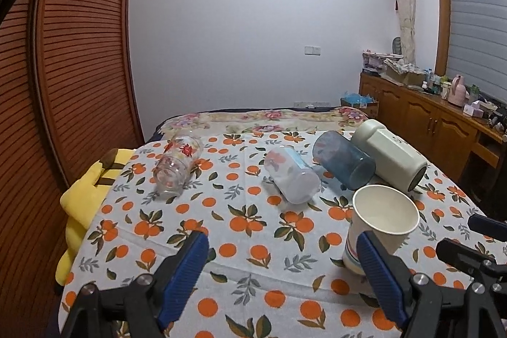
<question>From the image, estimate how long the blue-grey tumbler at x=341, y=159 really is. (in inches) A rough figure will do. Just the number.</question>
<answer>4</answer>
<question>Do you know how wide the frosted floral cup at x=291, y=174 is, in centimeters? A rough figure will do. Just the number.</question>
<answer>6</answer>
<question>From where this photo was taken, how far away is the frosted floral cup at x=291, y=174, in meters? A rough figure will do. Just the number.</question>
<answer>0.30</answer>
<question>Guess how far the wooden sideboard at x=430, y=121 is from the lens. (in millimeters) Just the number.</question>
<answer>1370</answer>
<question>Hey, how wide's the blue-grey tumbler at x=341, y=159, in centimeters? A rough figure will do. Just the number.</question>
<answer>6</answer>
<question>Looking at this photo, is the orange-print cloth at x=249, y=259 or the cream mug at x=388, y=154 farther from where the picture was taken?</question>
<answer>cream mug</answer>
